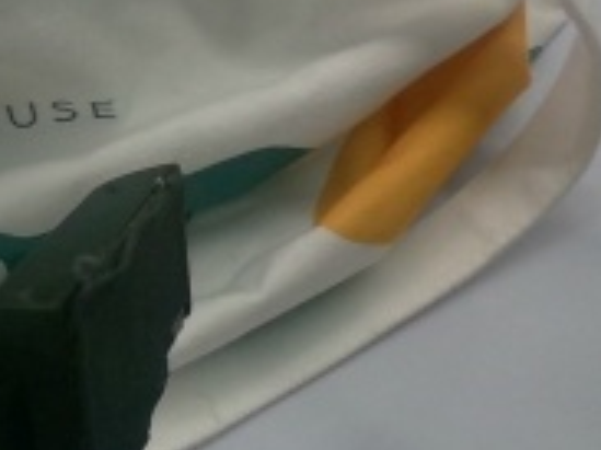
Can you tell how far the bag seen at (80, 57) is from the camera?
18.5 cm
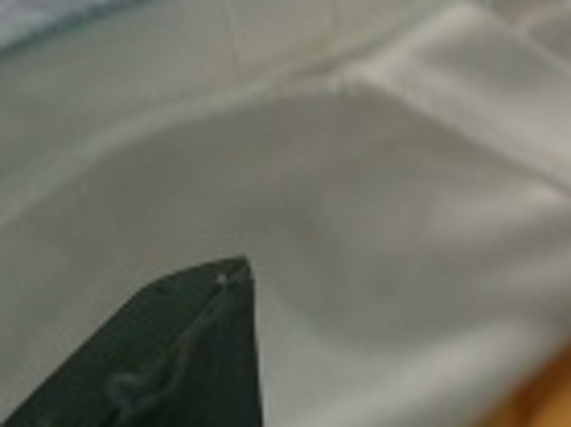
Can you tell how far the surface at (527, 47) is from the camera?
17.0 cm
